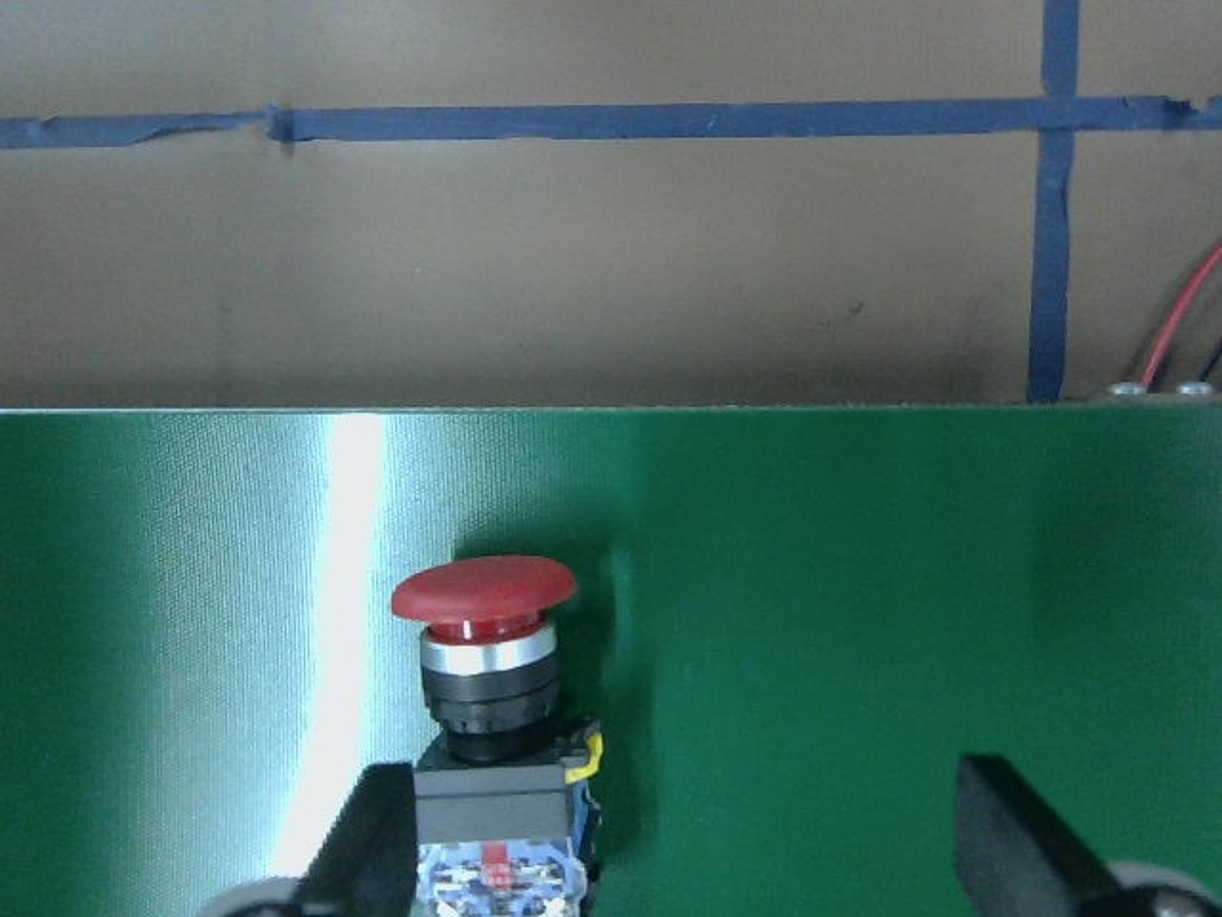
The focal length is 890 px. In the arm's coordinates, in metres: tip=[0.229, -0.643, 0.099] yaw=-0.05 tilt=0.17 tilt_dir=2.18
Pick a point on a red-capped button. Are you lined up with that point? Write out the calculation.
Red-capped button: at (482, 600)
Going straight down, the gripper lands at: (687, 713)
Gap right in the picture ≈ -0.041 m
Gap up in the picture ≈ 0.029 m
Picture right, in the arm's axes = (cos(yaw), sin(yaw)) = (cos(-0.05), sin(-0.05)) = (0.999, -0.050)
Picture up, in the arm's axes = (-sin(yaw), cos(yaw)) = (0.050, 0.999)
Move = gap right × picture right + gap up × picture up = -0.041 × (0.999, -0.050) + 0.029 × (0.050, 0.999) = (-0.040, 0.031) m
New position = tip + move = (0.229, -0.643) + (-0.040, 0.031) = (0.189, -0.612) m
Length of the move = √((-0.040)² + 0.031²) = 0.051 m
Lined up (within 0.02 m)? 0.051 ≥ 0.02, so no
